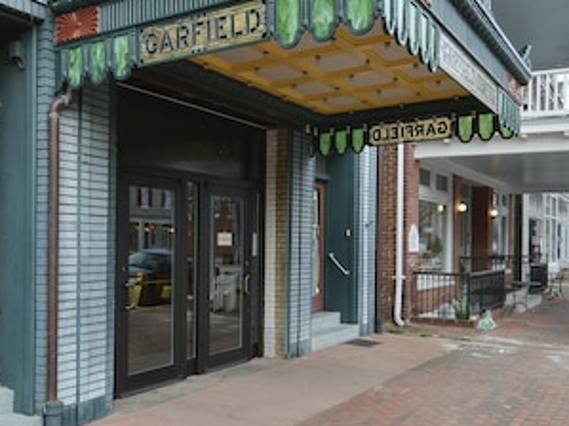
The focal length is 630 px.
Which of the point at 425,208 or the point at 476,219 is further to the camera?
the point at 476,219

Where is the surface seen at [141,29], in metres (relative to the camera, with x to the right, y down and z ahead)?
(-1.03, -1.30, 4.54)

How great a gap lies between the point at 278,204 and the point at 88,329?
144 inches

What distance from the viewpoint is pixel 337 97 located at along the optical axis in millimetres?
7082

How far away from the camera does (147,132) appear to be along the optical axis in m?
6.39

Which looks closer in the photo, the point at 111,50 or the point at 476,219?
the point at 111,50

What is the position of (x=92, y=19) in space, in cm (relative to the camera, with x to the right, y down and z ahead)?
(-145, -144, 475)

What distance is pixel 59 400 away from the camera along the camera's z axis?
4828mm

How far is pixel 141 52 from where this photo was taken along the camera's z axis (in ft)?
14.9

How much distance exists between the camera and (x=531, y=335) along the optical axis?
11.1 meters

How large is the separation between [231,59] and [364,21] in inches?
88.7

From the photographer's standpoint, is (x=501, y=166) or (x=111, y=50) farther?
(x=501, y=166)

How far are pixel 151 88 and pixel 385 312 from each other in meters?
6.52

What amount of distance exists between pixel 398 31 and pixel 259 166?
4.63m

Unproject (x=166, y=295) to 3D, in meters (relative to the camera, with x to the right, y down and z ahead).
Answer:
(-1.28, 0.90, 6.63)

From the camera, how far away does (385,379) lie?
7.30 meters

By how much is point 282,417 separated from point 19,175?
121 inches

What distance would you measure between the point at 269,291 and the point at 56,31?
4428 millimetres

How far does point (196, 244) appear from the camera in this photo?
23.2 feet

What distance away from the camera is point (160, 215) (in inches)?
259

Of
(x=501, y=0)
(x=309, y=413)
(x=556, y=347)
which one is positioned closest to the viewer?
(x=309, y=413)

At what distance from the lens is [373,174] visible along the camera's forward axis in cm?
1094

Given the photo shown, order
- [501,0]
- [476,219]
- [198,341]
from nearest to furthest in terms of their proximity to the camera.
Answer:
[198,341] → [501,0] → [476,219]
